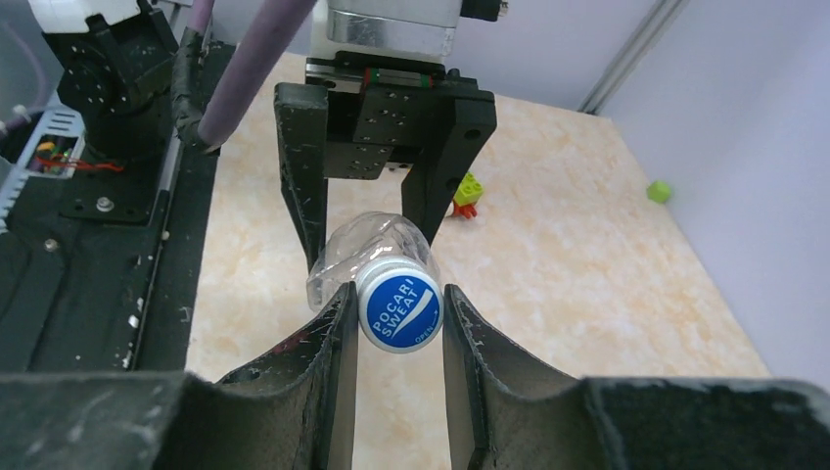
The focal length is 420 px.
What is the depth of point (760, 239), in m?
0.586
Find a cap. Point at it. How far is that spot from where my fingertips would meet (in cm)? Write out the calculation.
Where the fingertips would meet: pixel (403, 296), depth ≈ 14.9 cm
Cap: pixel (398, 291), depth ≈ 13.6 cm
Forward = object depth − fingertip depth = 13.6 − 14.9 = -1.3 cm
Right of the fingertips ≈ -0.1 cm
Down from the fingertips ≈ -0.3 cm
Distance = √(forward² + right² + down²) = √((-1.3)² + (-0.1)² + (-0.3)²) = 1.3 cm
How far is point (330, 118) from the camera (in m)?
0.210
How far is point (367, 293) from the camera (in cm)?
13.7
